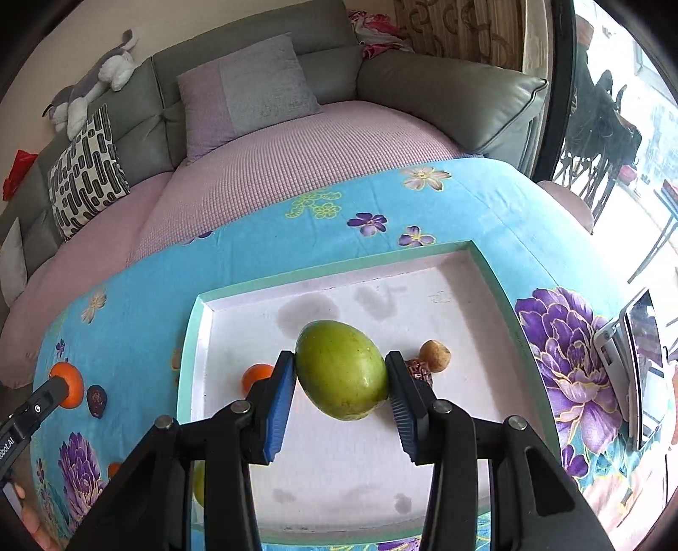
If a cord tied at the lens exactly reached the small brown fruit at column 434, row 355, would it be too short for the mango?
no
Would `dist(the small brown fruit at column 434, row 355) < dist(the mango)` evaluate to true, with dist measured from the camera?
no
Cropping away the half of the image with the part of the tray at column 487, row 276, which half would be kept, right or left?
left
